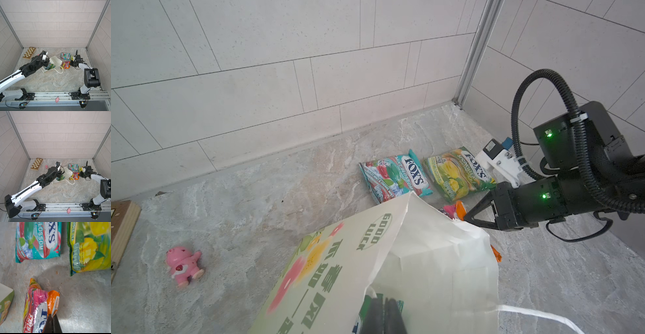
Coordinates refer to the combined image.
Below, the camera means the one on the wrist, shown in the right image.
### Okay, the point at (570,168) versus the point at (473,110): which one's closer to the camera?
The point at (570,168)

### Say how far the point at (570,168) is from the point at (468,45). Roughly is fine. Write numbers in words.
Fifty-six centimetres

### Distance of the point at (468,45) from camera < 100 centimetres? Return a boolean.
True

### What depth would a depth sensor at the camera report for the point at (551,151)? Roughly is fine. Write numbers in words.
Twenty-nine centimetres

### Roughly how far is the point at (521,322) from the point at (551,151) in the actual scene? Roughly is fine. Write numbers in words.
Twenty-eight centimetres

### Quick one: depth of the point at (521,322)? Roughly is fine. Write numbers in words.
Thirty-five centimetres

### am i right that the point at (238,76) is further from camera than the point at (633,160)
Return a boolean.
True

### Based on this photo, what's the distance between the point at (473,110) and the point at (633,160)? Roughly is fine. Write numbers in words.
Fifty-nine centimetres

